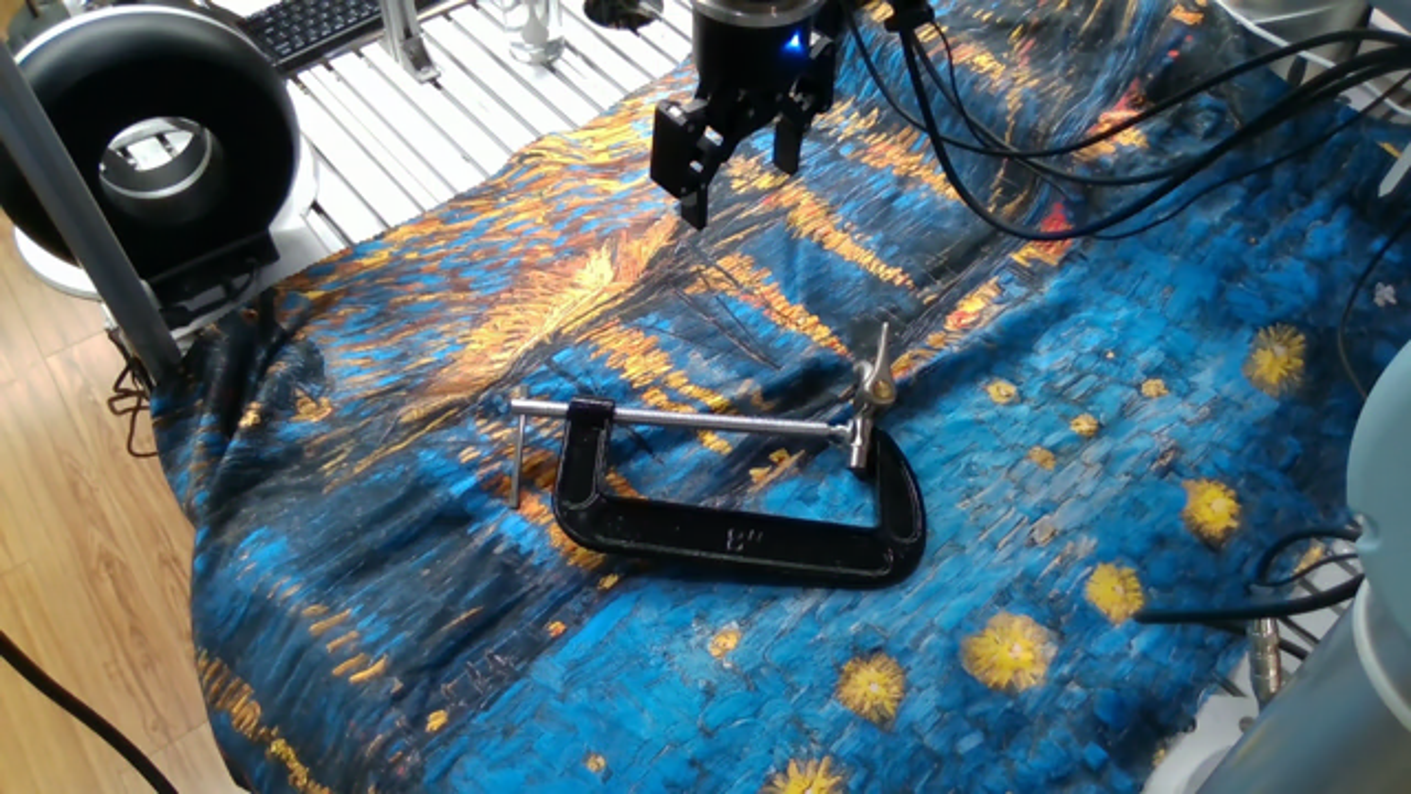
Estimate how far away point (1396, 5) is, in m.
0.36
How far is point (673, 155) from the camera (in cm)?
65.8
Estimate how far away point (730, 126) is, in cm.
66.9
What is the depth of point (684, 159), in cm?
66.0
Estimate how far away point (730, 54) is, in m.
0.62
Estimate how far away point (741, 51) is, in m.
0.62
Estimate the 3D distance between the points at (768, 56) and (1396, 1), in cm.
33.9
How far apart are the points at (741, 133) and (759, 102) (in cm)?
2.4
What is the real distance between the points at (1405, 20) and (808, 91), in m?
0.42
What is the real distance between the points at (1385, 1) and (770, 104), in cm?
38.4
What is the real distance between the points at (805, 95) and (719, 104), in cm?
11.0
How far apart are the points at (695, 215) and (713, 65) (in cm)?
11.4
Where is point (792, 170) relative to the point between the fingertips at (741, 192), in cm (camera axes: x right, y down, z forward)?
3.8, -1.8, 1.0
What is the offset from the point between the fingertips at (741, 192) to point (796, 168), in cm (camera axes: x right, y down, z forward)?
4.1, -2.0, 0.9
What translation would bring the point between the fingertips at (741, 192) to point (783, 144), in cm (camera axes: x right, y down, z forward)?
3.1, -3.6, 0.3
